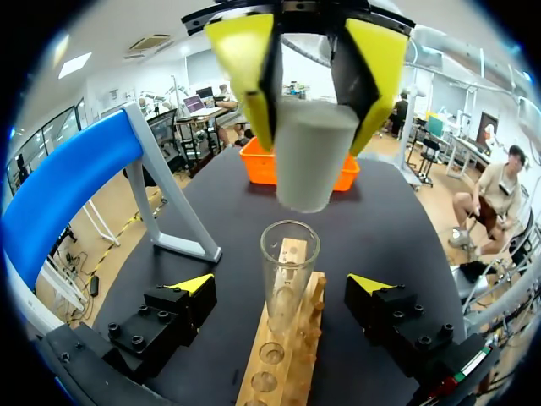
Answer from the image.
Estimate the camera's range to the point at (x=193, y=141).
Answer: 175.5cm
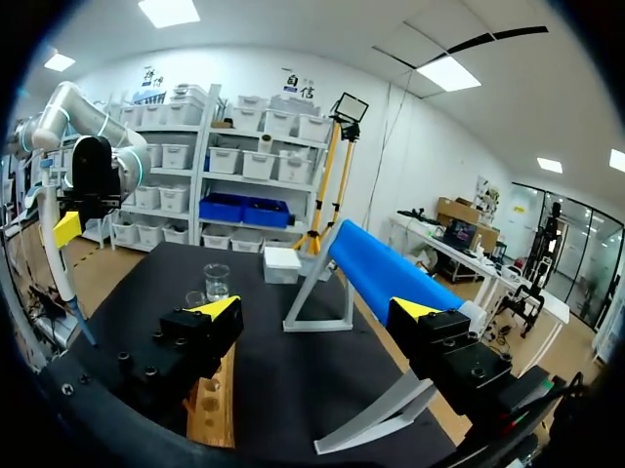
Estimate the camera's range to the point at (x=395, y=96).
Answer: 228.3cm
